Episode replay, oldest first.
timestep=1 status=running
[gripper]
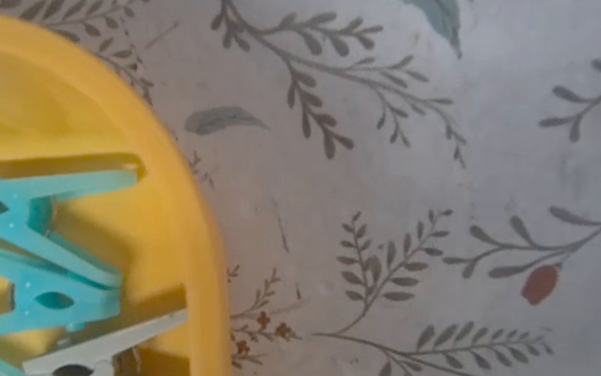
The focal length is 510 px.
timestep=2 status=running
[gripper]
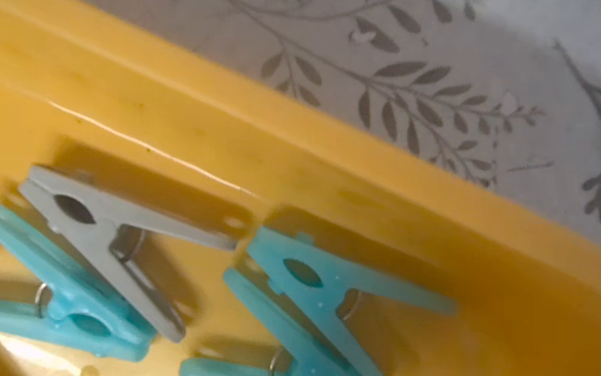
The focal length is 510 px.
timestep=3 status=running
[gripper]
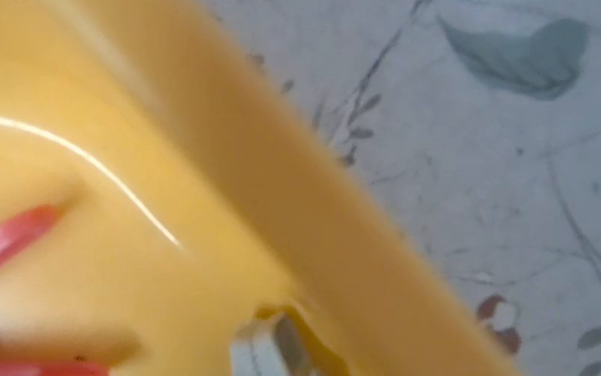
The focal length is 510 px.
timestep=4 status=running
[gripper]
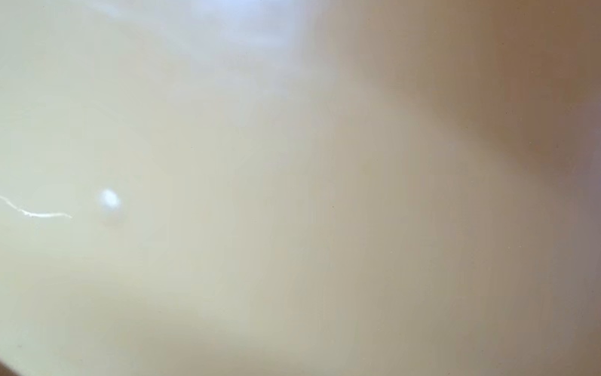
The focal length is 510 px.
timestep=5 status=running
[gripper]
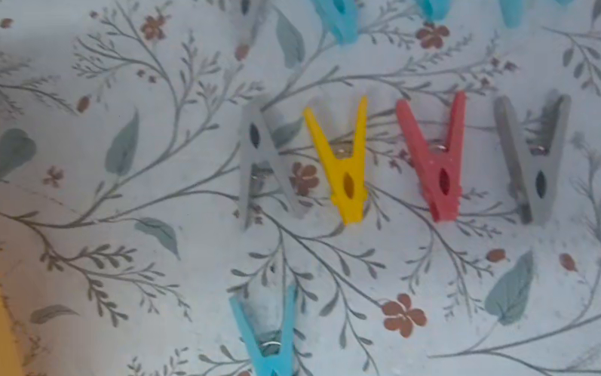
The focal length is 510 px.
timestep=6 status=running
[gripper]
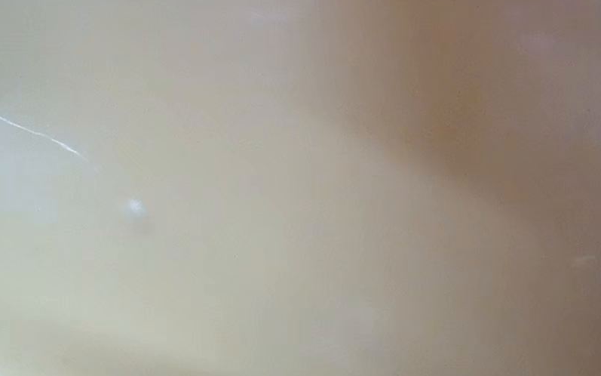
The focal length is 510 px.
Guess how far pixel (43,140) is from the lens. approx. 76 mm
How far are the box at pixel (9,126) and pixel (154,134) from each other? approx. 23 mm
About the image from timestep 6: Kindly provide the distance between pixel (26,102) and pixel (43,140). approx. 6 mm
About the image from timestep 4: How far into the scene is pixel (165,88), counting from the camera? approx. 66 mm
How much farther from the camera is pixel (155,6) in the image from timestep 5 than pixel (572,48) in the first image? 121 mm
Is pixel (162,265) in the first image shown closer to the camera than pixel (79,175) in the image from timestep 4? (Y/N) N
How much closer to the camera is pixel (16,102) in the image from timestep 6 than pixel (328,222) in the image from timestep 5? 170 mm
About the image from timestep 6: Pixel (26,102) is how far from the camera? approx. 74 mm
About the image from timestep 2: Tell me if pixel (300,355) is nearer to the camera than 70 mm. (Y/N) N
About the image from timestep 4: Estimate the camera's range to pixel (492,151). approx. 62 mm
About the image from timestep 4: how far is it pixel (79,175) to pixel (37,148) approx. 7 mm
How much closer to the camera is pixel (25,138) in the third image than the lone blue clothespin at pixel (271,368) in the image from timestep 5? 135 mm
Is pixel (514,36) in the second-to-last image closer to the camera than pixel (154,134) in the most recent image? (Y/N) N
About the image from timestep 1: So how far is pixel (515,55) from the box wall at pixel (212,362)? approx. 116 mm
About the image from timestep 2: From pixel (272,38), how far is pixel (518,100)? approx. 68 mm
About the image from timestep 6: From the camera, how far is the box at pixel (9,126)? approx. 76 mm
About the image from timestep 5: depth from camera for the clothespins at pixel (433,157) approx. 238 mm
